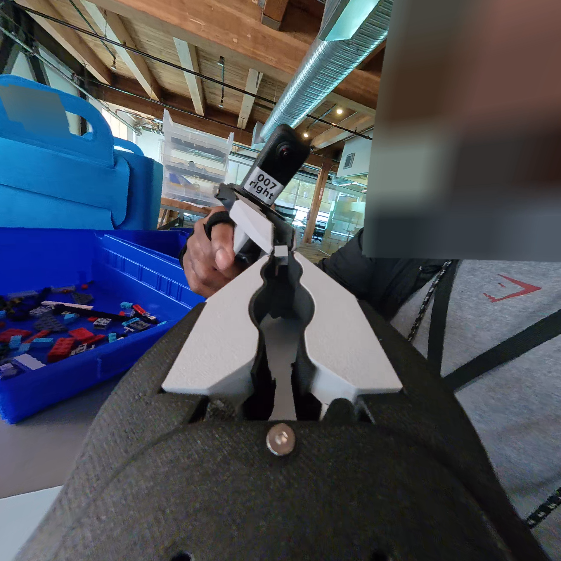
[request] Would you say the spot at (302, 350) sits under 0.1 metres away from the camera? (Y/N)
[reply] Y
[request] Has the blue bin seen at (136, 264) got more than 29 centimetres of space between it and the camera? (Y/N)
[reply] Y
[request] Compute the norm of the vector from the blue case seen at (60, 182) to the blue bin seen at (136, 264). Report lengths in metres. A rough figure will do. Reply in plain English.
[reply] As the crow flies, the blue case seen at (60, 182) to the blue bin seen at (136, 264) is 0.25 metres.
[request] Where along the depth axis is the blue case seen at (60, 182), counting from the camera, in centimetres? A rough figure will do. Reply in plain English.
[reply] From the lens, the blue case seen at (60, 182) is about 45 centimetres away.
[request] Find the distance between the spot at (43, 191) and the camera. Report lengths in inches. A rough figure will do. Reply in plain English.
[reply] Looking through the camera, the spot at (43, 191) is about 18 inches away.
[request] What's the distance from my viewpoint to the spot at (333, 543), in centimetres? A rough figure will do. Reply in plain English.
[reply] The spot at (333, 543) sits 4 centimetres from the camera.
